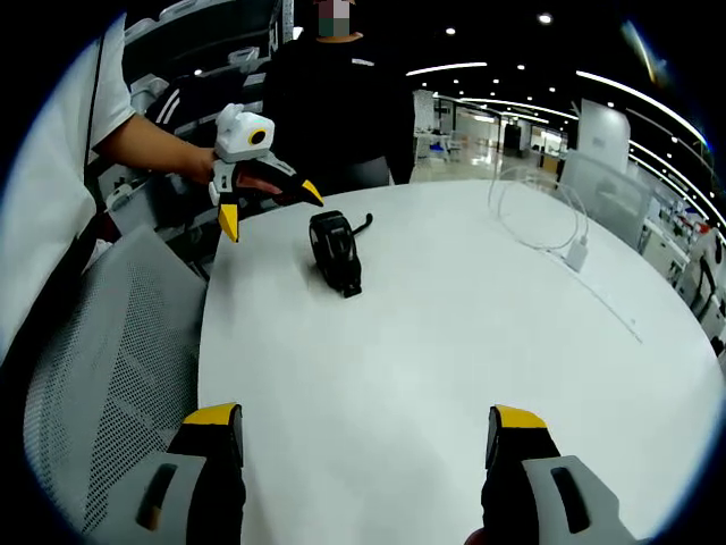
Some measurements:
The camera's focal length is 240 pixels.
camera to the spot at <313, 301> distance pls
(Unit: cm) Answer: 28.8 centimetres.
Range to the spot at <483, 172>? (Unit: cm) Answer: 356.1 centimetres.
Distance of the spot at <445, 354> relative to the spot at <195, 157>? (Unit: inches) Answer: 16.5 inches.
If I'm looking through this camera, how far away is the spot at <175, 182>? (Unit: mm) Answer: 822 millimetres.
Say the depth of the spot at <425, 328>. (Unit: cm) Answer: 24.9 centimetres.
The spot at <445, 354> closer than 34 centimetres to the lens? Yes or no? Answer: Yes.
